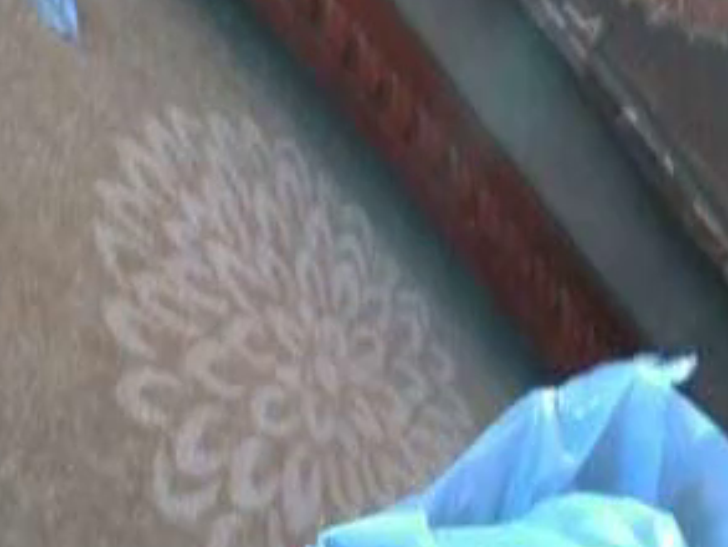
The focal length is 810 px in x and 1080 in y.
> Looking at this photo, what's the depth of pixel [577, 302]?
~32.0 inches.
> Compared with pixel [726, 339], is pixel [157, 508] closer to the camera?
Yes.
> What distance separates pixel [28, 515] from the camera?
~16.7 inches.
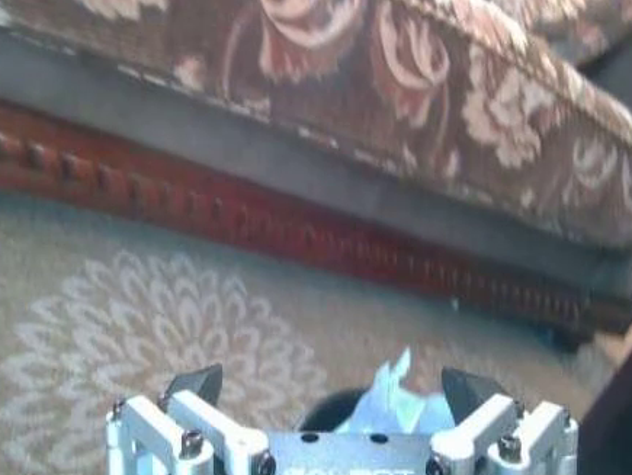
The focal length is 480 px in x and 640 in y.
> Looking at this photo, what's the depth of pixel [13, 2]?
~17.3 inches.
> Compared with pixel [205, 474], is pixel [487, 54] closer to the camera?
No.
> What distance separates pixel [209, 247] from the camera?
~33.6 inches.
